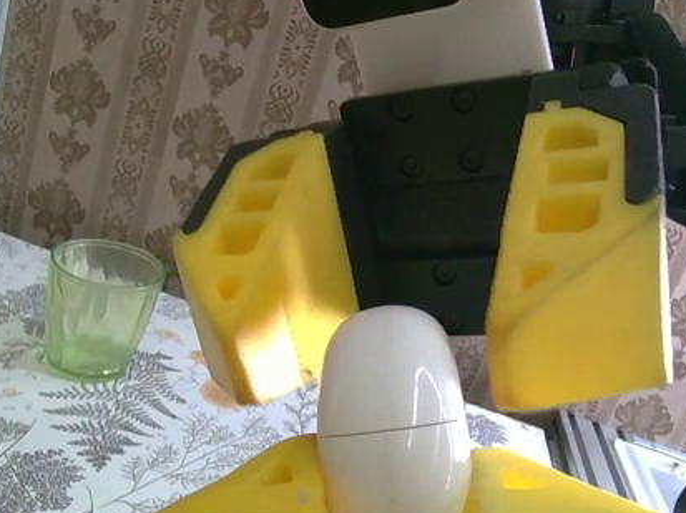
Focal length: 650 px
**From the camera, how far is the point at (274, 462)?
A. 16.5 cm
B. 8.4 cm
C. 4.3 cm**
B

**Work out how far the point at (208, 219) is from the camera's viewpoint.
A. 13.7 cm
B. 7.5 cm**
A

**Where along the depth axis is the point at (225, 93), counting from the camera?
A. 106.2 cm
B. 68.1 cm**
B

